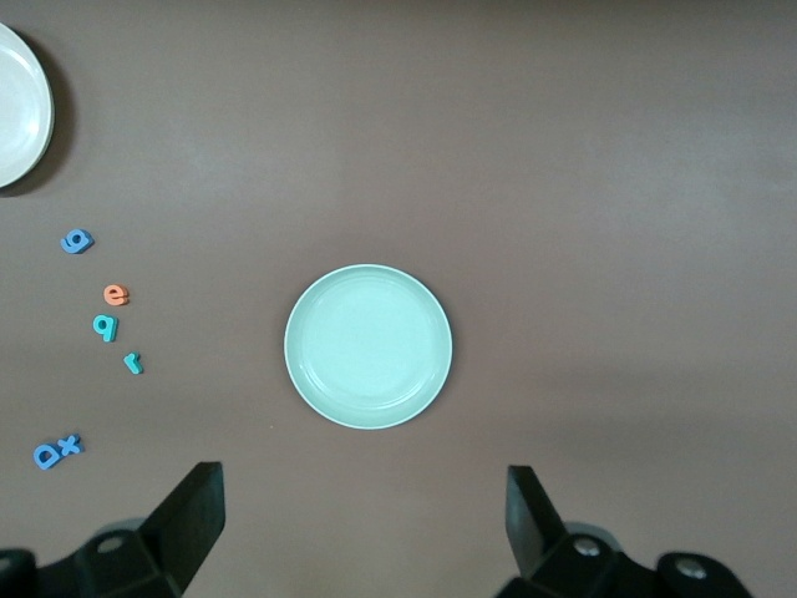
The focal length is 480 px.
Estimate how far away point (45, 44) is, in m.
0.567
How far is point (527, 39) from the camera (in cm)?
54.7
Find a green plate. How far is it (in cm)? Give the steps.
Pixel: (369, 330)
Edges: (284, 346), (451, 346)
Size in pixels = 451 - 284 = 167 px
Physical size ≈ 19.8 cm
Depth = focal length · physical size / size in pixels = 480 · 19.8 / 167 = 56.9 cm
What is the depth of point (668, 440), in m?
0.595
